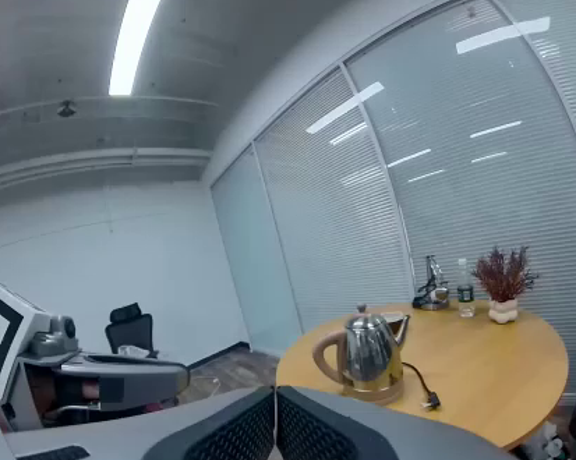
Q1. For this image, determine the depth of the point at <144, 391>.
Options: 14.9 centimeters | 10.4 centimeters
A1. 10.4 centimeters

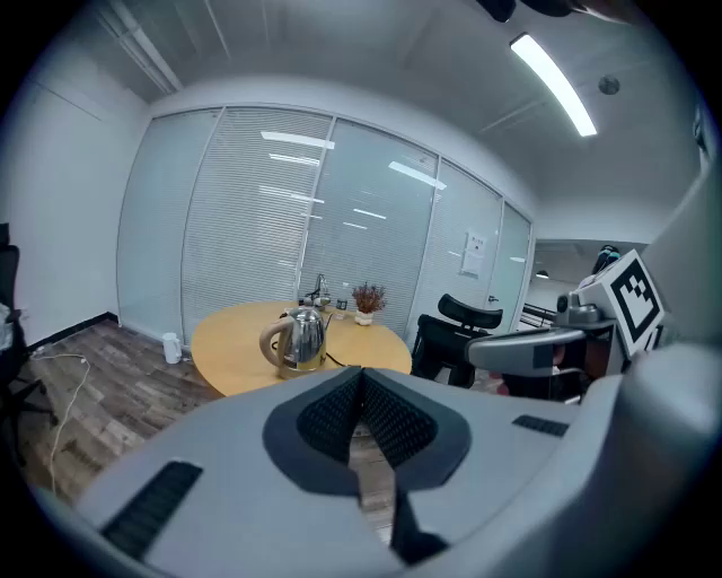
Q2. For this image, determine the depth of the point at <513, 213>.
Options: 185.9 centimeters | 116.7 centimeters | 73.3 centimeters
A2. 185.9 centimeters

